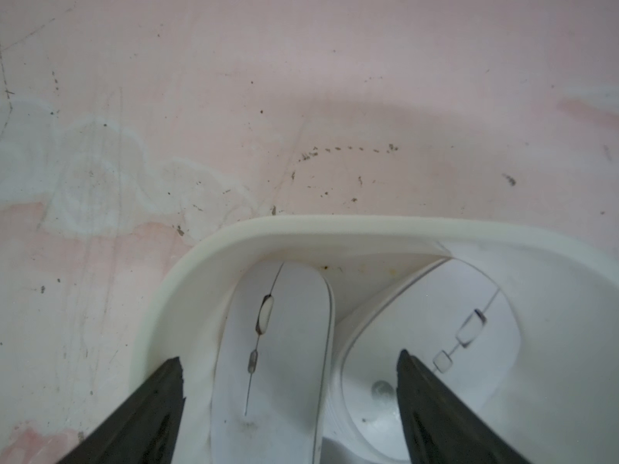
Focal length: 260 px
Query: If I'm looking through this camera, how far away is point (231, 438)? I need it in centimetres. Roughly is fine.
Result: 11 cm
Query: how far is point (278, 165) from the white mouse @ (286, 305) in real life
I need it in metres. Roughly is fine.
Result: 0.08 m
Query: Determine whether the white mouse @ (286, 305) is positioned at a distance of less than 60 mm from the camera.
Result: nope
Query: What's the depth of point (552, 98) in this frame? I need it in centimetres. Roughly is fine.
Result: 15 cm
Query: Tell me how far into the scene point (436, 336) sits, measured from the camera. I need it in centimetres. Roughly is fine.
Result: 12 cm
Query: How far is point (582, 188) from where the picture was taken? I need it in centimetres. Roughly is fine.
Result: 14 cm
